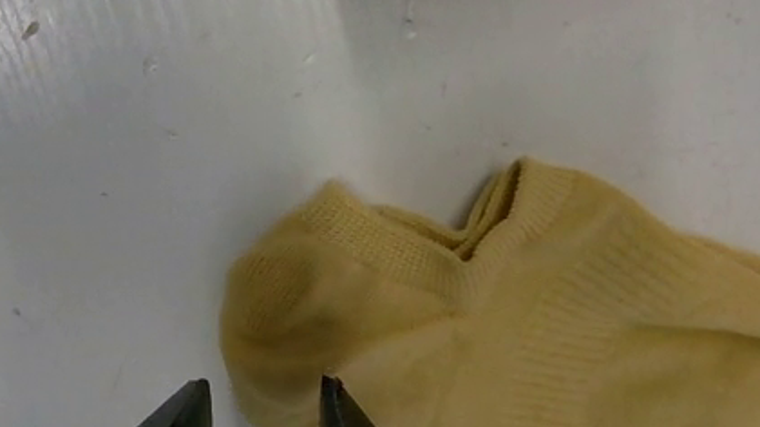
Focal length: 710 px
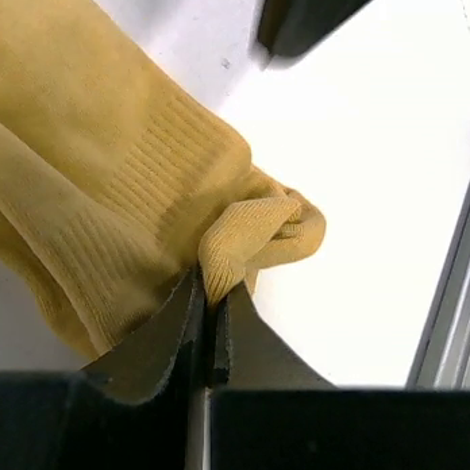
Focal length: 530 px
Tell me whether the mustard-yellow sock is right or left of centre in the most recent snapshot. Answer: left
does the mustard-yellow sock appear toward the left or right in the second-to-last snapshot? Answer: right
